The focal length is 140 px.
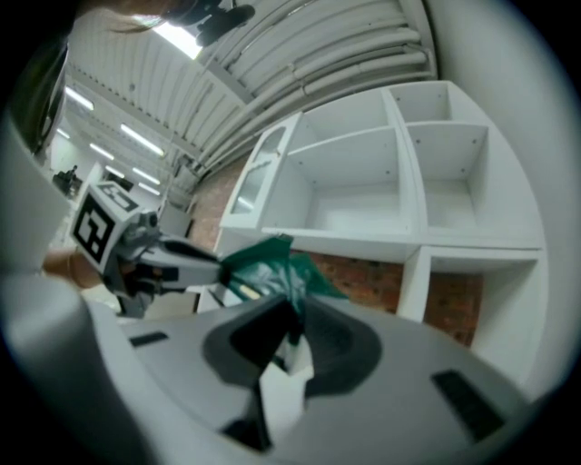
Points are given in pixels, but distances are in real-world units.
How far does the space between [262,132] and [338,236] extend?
5.566 feet

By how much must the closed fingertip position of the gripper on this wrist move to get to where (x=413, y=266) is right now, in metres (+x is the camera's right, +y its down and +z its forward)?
(0.246, 0.024, 0.111)

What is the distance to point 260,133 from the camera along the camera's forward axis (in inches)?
57.17

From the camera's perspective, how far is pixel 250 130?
1398 mm

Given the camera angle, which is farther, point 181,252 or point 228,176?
point 228,176

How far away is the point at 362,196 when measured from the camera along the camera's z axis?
0.514 metres

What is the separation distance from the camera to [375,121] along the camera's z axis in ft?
1.611

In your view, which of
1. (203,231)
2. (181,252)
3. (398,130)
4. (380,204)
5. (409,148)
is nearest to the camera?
(181,252)

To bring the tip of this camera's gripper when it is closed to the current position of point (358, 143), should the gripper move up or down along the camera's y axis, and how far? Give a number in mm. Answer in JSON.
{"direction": "up", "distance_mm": 317}

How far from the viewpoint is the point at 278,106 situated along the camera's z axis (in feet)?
3.474

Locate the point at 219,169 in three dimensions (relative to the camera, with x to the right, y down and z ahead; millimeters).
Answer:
(-1492, -1179, 2421)

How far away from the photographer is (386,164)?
0.397m

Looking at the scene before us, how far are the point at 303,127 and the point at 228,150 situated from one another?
1763 millimetres

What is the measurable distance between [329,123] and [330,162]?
31.4cm

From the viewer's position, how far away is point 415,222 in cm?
19.5

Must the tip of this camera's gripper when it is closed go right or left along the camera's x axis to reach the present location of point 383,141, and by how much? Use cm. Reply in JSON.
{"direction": "right", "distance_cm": 27.2}

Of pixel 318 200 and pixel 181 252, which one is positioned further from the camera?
pixel 318 200

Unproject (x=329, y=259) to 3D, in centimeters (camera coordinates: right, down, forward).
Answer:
(15.6, 13.4, 57.6)

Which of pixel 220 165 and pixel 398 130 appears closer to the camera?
pixel 398 130

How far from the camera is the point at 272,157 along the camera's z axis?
522 millimetres

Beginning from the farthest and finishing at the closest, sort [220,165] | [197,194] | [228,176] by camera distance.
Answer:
[197,194]
[220,165]
[228,176]

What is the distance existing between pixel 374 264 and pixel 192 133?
11.107ft

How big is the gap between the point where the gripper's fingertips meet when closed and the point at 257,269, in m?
0.053

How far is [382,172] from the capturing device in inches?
17.01

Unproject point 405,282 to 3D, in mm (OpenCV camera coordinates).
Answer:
(299, 147, 294)

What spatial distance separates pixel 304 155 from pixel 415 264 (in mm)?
479

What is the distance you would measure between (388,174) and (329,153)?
23.5 cm
